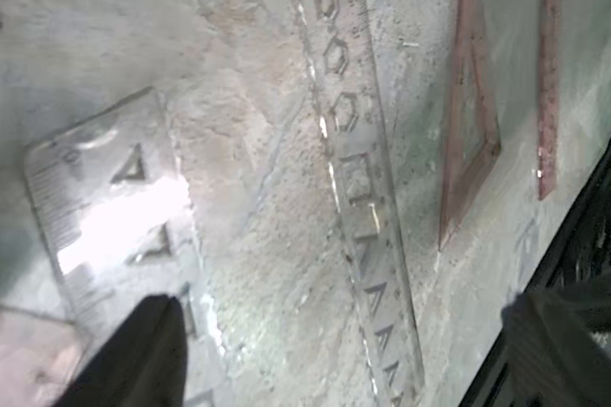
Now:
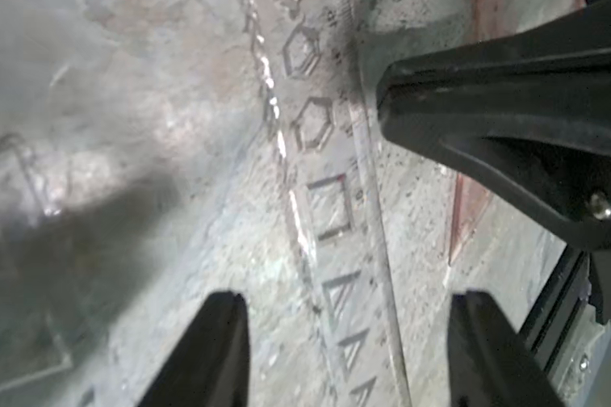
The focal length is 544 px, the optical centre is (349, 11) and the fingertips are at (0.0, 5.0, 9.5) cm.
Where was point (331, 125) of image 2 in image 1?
[356, 114]
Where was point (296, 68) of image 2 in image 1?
[332, 68]
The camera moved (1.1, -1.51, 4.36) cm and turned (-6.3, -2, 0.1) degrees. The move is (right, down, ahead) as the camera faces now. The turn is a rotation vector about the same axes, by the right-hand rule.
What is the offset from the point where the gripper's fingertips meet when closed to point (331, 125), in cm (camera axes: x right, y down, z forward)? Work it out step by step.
In image 1: (356, 114)
Lens distortion: small
Without the rotation = (356, 114) rotated by (6.3, 2, -0.1) degrees = (375, 53)
Parallax in y = 53 - 125 = -72 px
Pixels from centre = 53 - 11 = 42 px
Depth = (focal length * move down - pixels from centre * move ahead) / parallax = (544 * (-1.51) - 42 * 4.36) / (-72) = (-821.44 - 183.12) / (-72) = -1004.56 / (-72) = 14.0 cm
Right of the camera ~ -0.5 cm
Down from the camera ~ 2.7 cm
From the fingertips = (right, down, depth) - fingertips = (-0.5, 2.7, 14.0) - (0.0, 5.0, 9.5) = (-0.5, -2.3, 4.5) cm
Would the fingertips close on that exact spot? no
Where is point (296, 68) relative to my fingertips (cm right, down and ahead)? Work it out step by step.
In image 1: (332, 68)
Lens distortion: small
Without the rotation = (332, 68) rotated by (6.3, 2, -0.1) degrees = (351, 8)
Parallax in y = 8 - 68 = -60 px
Pixels from centre = 8 - 11 = -3 px
Depth = (focal length * move down - pixels from centre * move ahead) / parallax = (544 * (-1.51) - (-3) * 4.36) / (-60) = (-821.44 - (-13.08)) / (-60) = -808.36 / (-60) = 13.5 cm
Right of the camera = (x - centre x) * depth / focal length = (296 - 349) * 13.5 / 544 = -1.3 cm
Down from the camera = (y - centre y) * depth / focal length = (68 - 11) * 13.5 / 544 = 1.4 cm
From the fingertips = (right, down, depth) - fingertips = (-1.3, 1.4, 13.5) - (0.0, 5.0, 9.5) = (-1.3, -3.6, 4.0) cm
Would the fingertips close on that exact spot? no
